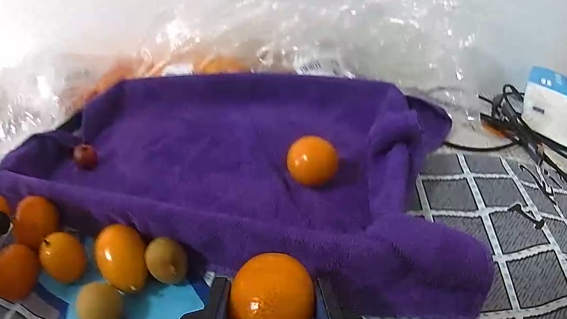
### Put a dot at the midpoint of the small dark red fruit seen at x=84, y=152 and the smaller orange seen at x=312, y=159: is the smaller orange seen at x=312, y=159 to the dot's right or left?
right

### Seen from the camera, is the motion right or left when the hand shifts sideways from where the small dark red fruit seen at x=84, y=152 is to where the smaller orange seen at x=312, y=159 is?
right

